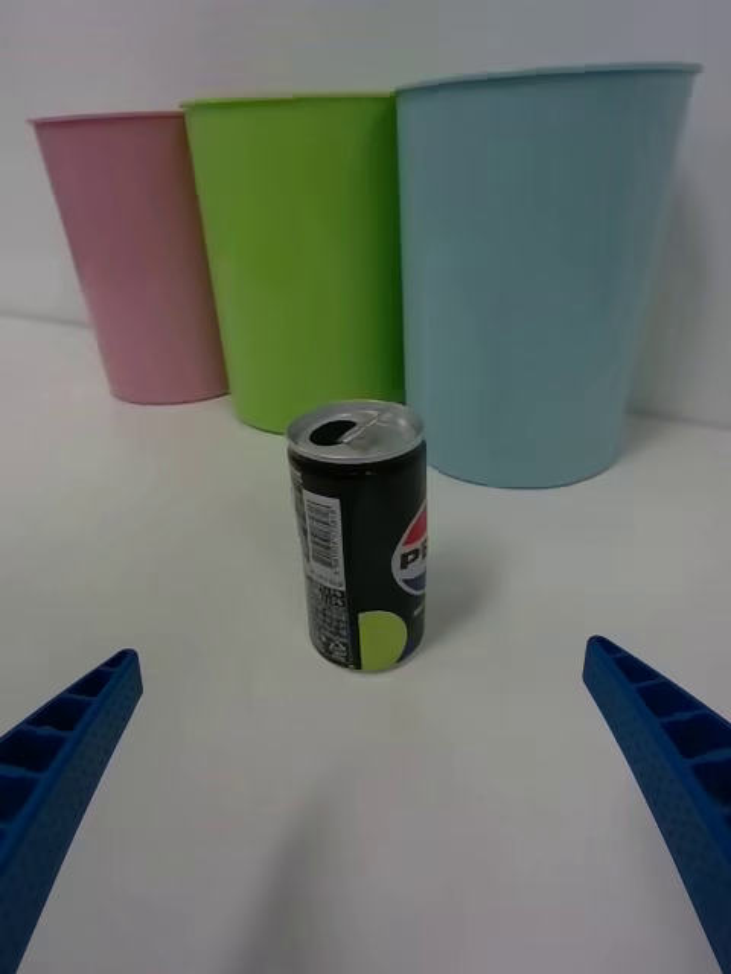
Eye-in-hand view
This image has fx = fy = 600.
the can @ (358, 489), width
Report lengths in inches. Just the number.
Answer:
1.9
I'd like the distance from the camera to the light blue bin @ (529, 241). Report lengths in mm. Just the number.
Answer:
303
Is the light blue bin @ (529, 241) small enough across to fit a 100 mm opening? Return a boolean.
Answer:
False
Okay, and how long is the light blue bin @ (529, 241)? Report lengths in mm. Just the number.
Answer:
218
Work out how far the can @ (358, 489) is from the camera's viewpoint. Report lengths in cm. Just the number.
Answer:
20.9
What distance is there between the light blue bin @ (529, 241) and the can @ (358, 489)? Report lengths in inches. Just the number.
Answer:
7.1
